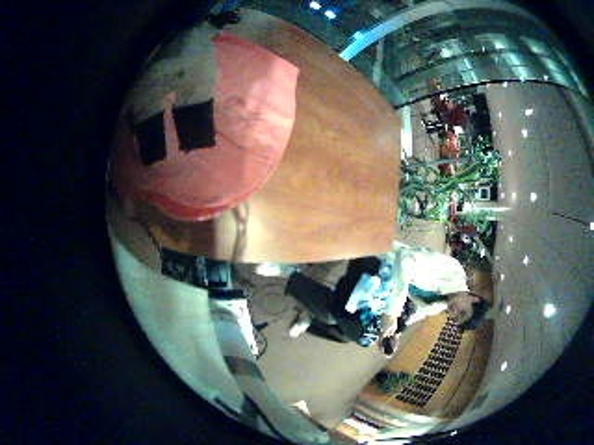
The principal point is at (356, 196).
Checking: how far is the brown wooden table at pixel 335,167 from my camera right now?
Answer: About 0.332 m
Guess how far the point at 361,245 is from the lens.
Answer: About 0.391 m
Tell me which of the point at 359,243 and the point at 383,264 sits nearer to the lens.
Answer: The point at 359,243
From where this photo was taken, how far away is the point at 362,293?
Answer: About 0.455 m
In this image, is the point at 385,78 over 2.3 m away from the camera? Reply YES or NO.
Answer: NO
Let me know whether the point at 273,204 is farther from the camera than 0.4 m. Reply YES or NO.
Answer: NO
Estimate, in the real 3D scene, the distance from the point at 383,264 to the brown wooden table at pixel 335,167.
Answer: About 0.517 m
